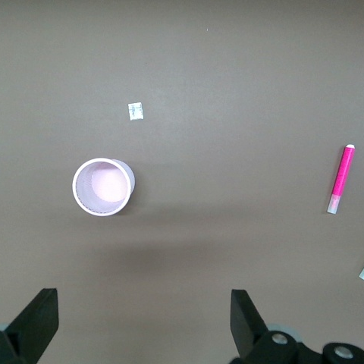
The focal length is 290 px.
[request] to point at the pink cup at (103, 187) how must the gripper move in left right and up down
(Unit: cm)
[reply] 9.7 left; 2.7 up
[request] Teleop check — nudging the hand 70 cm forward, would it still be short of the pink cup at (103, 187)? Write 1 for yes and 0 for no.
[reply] 0
